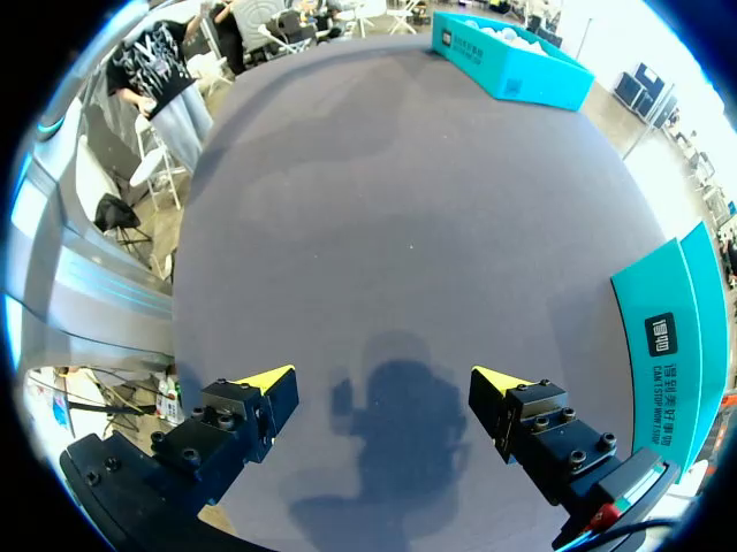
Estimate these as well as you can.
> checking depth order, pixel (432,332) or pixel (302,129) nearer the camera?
pixel (432,332)
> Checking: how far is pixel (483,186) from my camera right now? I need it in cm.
29.0 centimetres
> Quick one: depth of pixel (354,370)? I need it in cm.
23.3 centimetres
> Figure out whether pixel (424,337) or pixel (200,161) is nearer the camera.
pixel (424,337)
